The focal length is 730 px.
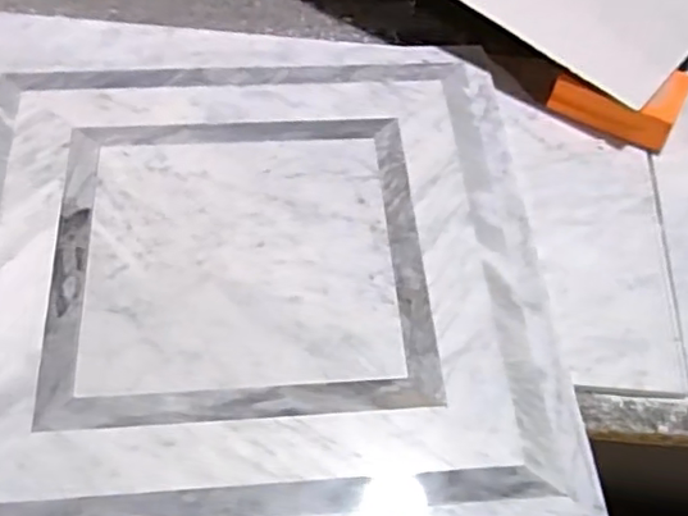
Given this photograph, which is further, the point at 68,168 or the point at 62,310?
the point at 68,168

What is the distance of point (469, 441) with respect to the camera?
419 millimetres

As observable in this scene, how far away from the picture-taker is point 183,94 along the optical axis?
58.3cm

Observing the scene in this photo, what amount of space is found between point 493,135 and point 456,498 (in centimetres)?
29.4

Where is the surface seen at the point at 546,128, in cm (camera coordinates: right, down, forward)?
(16.1, -10.0, 59.3)

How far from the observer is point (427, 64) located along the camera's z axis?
61.5 centimetres

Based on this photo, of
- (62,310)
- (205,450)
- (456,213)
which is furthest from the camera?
(456,213)

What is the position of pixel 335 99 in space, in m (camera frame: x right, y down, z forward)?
(-0.007, -0.121, 0.585)

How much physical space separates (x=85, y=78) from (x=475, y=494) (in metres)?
0.43

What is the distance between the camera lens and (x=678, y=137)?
1.972ft

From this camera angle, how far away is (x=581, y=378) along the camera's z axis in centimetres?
45.8

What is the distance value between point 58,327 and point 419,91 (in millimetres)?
328

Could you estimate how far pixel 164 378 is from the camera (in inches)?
17.04

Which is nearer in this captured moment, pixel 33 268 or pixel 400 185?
pixel 33 268

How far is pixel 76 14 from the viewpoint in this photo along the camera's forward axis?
657 mm

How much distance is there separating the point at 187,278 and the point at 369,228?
12.8 cm

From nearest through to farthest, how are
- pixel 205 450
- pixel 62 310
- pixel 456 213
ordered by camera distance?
pixel 205 450
pixel 62 310
pixel 456 213

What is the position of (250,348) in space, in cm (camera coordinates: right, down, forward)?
(-5.8, 5.8, 44.9)

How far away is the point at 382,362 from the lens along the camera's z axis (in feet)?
1.46

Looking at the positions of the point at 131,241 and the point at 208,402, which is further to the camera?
the point at 131,241

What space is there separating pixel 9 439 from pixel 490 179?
363mm

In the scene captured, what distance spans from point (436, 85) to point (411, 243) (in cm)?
16.4

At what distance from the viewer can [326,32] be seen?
2.155 feet
